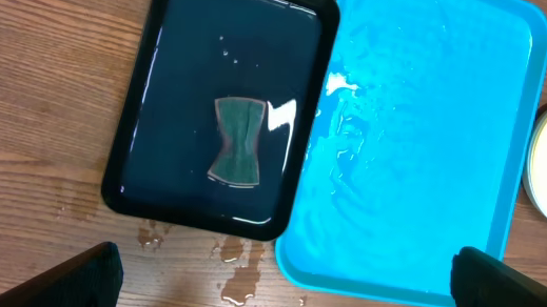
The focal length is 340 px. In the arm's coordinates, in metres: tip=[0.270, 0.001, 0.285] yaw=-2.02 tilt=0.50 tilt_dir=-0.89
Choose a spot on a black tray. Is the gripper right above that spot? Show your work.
Black tray: pixel (206, 159)
Going straight down, the gripper lands at: (228, 170)
Gap right in the image ≈ -0.023 m
Gap up in the image ≈ 0.010 m
Image right, in the arm's axes = (cos(yaw), sin(yaw)) = (cos(-2.02), sin(-2.02)) = (-0.434, -0.901)
Image up, in the arm's axes = (-sin(yaw), cos(yaw)) = (0.901, -0.434)
Move = gap right × image right + gap up × image up = -0.023 × (-0.434, -0.901) + 0.010 × (0.901, -0.434) = (0.019, 0.016) m
Goal = tip + move = (0.270, 0.001) + (0.019, 0.016) = (0.289, 0.017) m
Length of the move = √(0.019² + 0.016²) = 0.025 m
Lined up (within 0.02 m)? 0.025 ≥ 0.02, so no
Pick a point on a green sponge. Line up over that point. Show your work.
Green sponge: pixel (240, 111)
Going straight down, the gripper lands at: (228, 170)
Gap right in the image ≈ 0.012 m
Gap up in the image ≈ 0.061 m
Image right, in the arm's axes = (cos(yaw), sin(yaw)) = (cos(-2.02), sin(-2.02)) = (-0.434, -0.901)
Image up, in the arm's axes = (-sin(yaw), cos(yaw)) = (0.901, -0.434)
Move = gap right × image right + gap up × image up = 0.012 × (-0.434, -0.901) + 0.061 × (0.901, -0.434) = (0.050, -0.037) m
Goal = tip + move = (0.270, 0.001) + (0.050, -0.037) = (0.320, -0.036) m
Length of the move = √(0.050² + (-0.037)²) = 0.062 m
Lined up to begin with (within 0.02 m)? 0.062 ≥ 0.02, so no
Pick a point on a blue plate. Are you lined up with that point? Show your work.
Blue plate: pixel (430, 97)
Going straight down, the gripper lands at: (228, 170)
Gap right in the image ≈ 0.251 m
Gap up in the image ≈ 0.088 m
Image right, in the arm's axes = (cos(yaw), sin(yaw)) = (cos(-2.02), sin(-2.02)) = (-0.434, -0.901)
Image up, in the arm's axes = (-sin(yaw), cos(yaw)) = (0.901, -0.434)
Move = gap right × image right + gap up × image up = 0.251 × (-0.434, -0.901) + 0.088 × (0.901, -0.434) = (-0.030, -0.264) m
Goal = tip + move = (0.270, 0.001) + (-0.030, -0.264) = (0.240, -0.263) m
Length of the move = √((-0.030)² + (-0.264)²) = 0.266 m
Lined up (within 0.02 m)? 0.266 ≥ 0.02, so no
